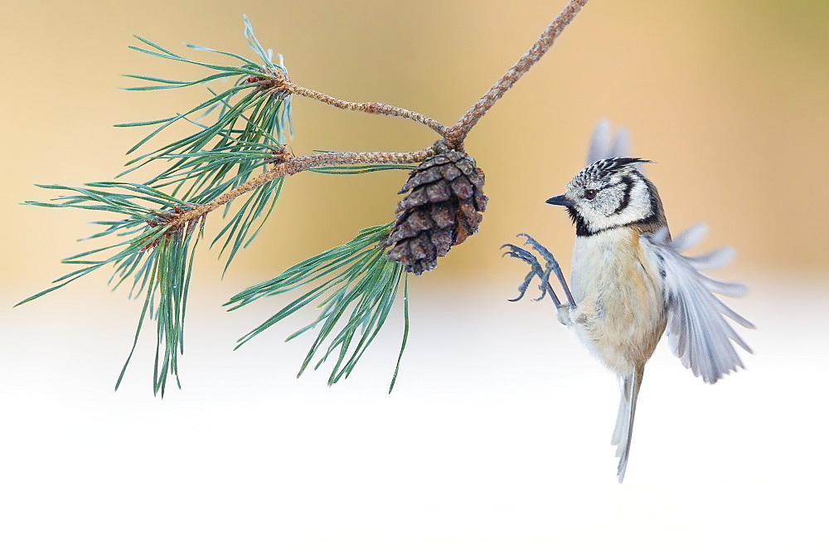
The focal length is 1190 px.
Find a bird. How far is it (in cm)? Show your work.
Position in the image: (634, 279)
Opposite edges: (592, 138), (706, 381)
Size in the image = √((706 − 592)² + (381 − 138)²) = 268 px
Real size ≈ 9.8 cm
Depth = focal length × real size / size in the image = 1190 × 9.8 / 268 = 43.5 cm
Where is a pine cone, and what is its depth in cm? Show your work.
Position in the image: (436, 210)
Opposite edges: (404, 264), (469, 157)
Size in the image = √((469 − 404)² + (264 − 157)²) = 125 px
Real size ≈ 3.9 cm
Depth = focal length × real size / size in the image = 1190 × 3.9 / 125 = 37.1 cm
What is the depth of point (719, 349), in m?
0.409
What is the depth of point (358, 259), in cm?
39.0
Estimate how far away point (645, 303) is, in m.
0.432
